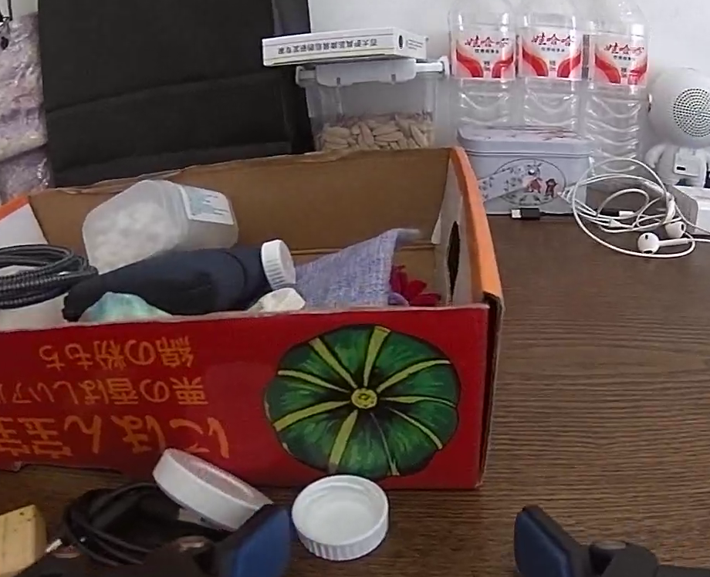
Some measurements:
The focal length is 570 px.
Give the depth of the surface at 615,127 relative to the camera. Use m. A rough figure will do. About 0.49 metres
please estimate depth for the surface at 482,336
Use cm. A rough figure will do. About 16 centimetres
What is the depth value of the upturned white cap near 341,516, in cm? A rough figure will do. About 17 centimetres
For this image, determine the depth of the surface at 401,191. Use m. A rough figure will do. About 0.37 metres
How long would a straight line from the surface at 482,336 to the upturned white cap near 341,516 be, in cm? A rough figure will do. About 7 centimetres
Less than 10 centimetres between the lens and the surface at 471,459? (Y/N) N
